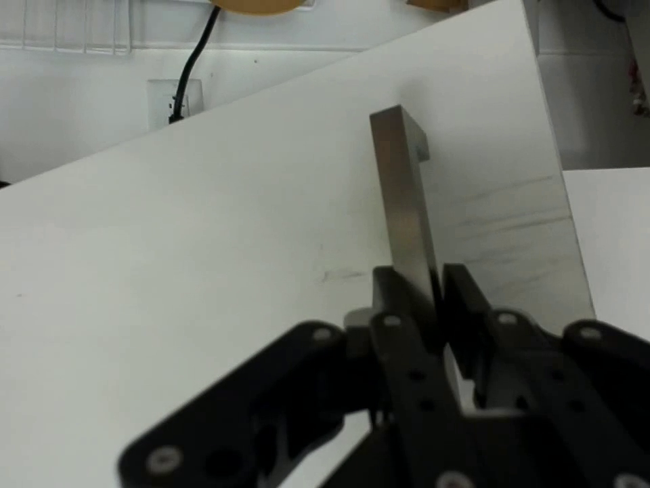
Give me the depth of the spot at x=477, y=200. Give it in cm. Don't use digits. Nineteen centimetres.
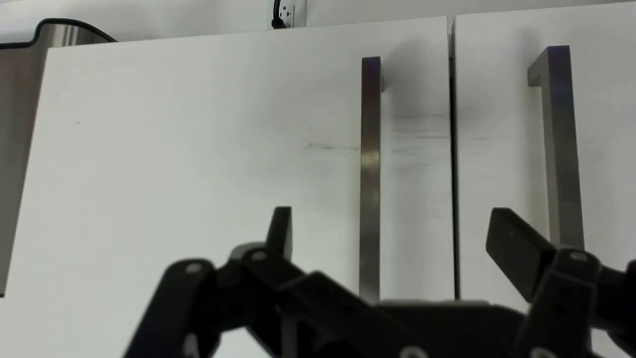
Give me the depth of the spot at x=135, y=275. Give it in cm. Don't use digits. Twenty-eight centimetres.
